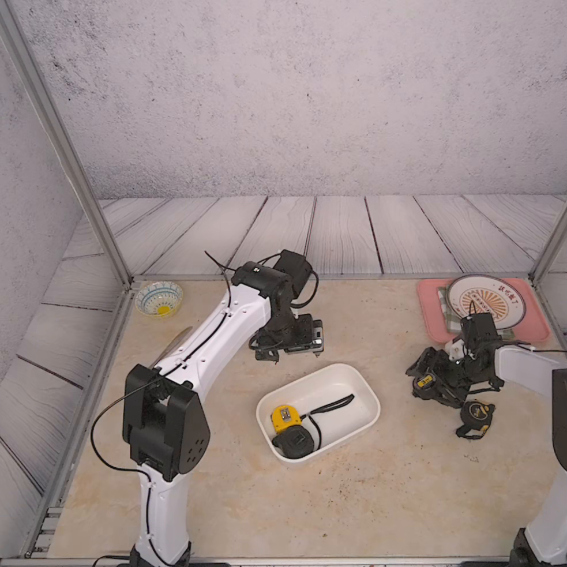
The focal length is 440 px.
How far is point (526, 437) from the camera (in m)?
0.935
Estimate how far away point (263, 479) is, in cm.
87.7
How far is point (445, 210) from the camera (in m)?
1.118
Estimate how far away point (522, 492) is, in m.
0.855
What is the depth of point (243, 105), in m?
0.919
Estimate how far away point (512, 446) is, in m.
0.916
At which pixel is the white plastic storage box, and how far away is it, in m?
(337, 401), 0.978 m
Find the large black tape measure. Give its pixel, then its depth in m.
(297, 442), 0.877 m
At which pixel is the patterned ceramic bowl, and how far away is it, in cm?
(154, 299), 116.3 cm
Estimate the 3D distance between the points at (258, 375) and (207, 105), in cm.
60.4
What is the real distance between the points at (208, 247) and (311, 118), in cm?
45.9
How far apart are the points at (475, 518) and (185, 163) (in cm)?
97.1
